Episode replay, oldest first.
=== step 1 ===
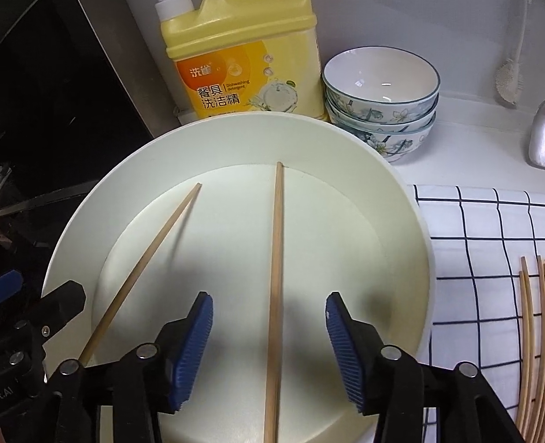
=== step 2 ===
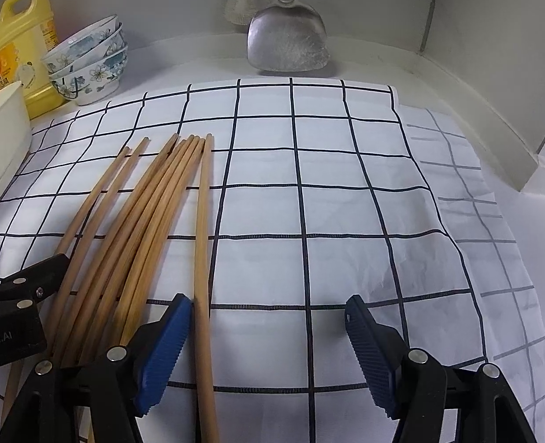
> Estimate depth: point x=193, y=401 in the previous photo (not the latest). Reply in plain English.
6.0 inches from the camera.
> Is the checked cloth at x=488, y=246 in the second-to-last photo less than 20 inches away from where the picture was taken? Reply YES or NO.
YES
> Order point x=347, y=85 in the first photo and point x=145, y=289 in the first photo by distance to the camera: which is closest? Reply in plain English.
It looks like point x=145, y=289 in the first photo is nearer.
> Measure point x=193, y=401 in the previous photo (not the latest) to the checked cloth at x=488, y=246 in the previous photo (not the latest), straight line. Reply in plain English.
Around 11.0 inches, point to point.
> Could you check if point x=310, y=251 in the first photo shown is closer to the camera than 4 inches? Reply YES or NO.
NO
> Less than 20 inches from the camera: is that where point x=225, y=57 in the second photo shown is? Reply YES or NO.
YES
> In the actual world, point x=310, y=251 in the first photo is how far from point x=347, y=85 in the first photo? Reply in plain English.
Roughly 6.9 inches in a straight line.
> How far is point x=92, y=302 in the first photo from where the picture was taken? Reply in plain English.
Estimated at 8.3 inches.
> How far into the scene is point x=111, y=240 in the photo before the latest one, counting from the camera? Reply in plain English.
9.6 inches.
